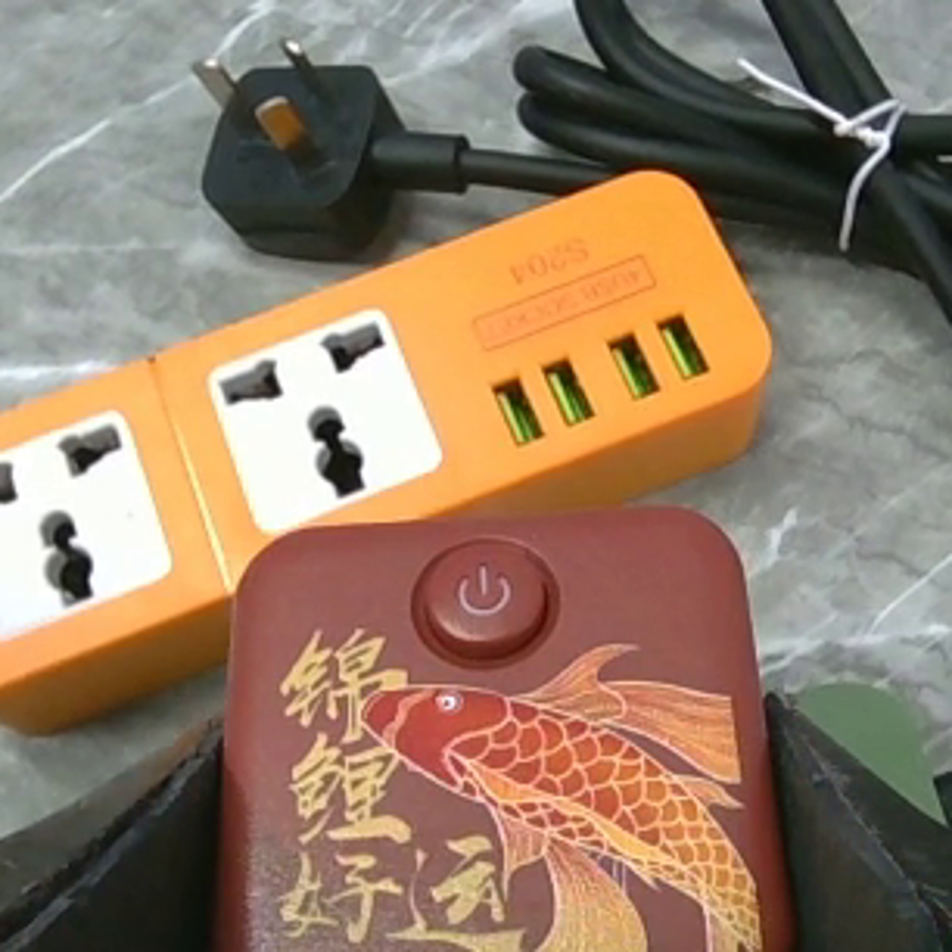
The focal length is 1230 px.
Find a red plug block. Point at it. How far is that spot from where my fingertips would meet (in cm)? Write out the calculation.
Where the fingertips would meet: pixel (501, 742), depth ≈ 14.9 cm
Red plug block: pixel (505, 863), depth ≈ 11.6 cm
Ahead = object depth - fingertip depth = 11.6 - 14.9 = -3.3 cm
Right of the fingertips ≈ 0.2 cm
Down from the fingertips ≈ 0.7 cm
Straight-line distance = sqrt(ahead^2 + right^2 + down^2) = sqrt((-3.3)^2 + 0.2^2 + 0.7^2) = 3.4 cm
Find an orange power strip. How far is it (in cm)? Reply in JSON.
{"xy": [567, 356], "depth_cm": 21.5}
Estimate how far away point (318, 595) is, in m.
0.127
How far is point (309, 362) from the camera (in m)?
0.217
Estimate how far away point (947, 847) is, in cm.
10.1
